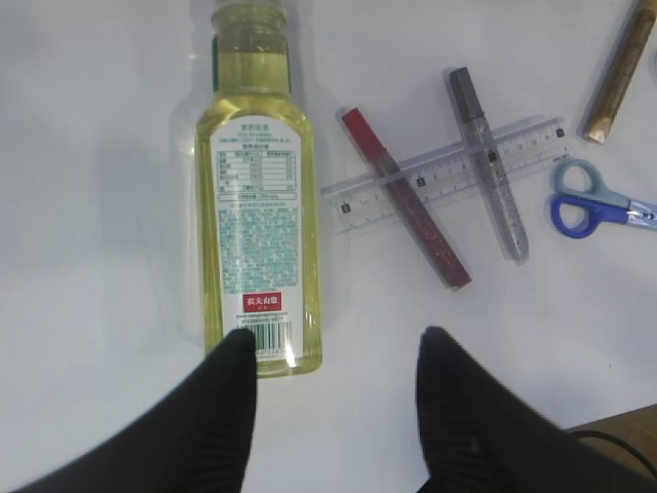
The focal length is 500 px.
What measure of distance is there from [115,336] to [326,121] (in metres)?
0.177

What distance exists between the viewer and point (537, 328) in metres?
0.337

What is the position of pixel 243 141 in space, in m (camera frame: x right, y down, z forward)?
(-0.041, -0.042, 0.243)

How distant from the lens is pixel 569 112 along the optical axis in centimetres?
34.6

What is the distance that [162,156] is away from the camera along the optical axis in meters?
0.296

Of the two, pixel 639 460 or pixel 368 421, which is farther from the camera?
pixel 639 460

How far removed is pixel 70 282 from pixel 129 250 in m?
0.036

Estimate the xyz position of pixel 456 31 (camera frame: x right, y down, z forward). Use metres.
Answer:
(0.083, -0.129, 0.332)

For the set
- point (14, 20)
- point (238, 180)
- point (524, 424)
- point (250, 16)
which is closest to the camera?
point (524, 424)

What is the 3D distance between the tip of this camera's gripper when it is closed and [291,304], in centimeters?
12.6

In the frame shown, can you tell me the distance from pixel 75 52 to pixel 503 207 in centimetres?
27.2

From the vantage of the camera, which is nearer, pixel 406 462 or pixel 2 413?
pixel 2 413

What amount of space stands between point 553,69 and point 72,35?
0.302 metres

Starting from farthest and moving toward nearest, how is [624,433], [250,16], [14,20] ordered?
[624,433] → [14,20] → [250,16]

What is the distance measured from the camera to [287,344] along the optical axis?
0.802 ft

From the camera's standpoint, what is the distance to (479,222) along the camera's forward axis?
1.085ft

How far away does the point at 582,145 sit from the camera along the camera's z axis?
0.347 meters

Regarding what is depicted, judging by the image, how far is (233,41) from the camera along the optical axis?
26.2 centimetres

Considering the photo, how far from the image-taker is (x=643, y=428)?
0.352 meters

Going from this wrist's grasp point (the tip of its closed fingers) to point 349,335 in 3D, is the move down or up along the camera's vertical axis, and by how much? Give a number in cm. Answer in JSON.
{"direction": "down", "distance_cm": 3.4}

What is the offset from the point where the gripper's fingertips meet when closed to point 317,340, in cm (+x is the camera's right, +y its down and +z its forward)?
(-0.8, 2.5, 13.6)

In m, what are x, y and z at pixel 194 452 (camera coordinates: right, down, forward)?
(-0.019, 0.031, 0.072)

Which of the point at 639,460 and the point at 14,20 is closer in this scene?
the point at 14,20

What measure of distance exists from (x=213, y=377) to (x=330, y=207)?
0.225 m

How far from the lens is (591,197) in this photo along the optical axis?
0.341 metres

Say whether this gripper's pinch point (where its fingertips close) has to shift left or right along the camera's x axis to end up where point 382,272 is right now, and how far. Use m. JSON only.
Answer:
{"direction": "right", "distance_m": 0.031}

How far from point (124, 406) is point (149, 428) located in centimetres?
24.0
